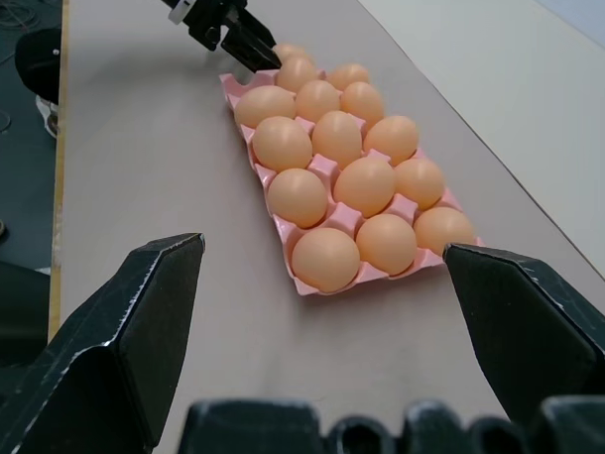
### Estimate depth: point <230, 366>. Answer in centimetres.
21.5 cm

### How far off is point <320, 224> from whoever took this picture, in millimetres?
263 mm

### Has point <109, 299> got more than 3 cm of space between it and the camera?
yes

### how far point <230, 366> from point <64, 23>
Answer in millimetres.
441 mm

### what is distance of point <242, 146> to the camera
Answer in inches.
13.4 in

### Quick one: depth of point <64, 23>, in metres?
0.435 m

